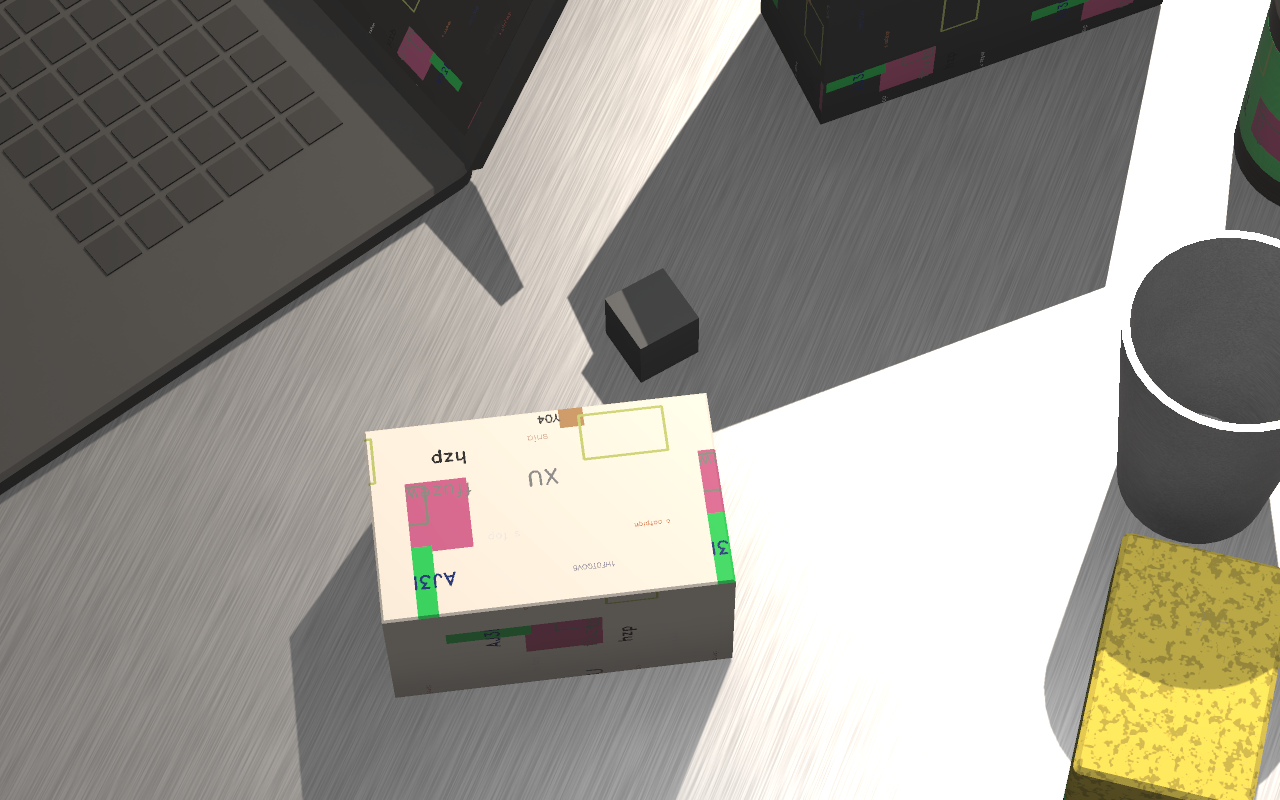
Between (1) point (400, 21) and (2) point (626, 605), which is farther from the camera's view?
(1) point (400, 21)

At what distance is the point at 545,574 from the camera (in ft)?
3.607

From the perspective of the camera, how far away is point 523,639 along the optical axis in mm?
1117

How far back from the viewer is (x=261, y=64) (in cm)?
126.6

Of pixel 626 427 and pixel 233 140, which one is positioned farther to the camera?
pixel 233 140

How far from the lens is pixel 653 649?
113.9 cm

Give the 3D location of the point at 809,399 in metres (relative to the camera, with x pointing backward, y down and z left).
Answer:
(-1.206, 0.000, -0.064)

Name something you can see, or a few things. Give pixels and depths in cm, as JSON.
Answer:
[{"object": "box", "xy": [550, 545], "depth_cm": 110.5}]

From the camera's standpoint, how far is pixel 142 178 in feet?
4.073

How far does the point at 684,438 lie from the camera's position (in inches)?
44.29

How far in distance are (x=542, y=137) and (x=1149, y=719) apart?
1.126 ft

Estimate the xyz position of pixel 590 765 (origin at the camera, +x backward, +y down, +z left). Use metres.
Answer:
(-1.135, 0.130, 0.018)

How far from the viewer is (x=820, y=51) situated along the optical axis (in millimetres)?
1229

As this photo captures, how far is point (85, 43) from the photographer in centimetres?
127.2

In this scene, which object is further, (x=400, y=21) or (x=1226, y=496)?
(x=400, y=21)

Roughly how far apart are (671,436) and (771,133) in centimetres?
18.7

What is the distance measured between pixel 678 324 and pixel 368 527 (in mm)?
138

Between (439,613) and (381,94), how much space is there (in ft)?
0.846
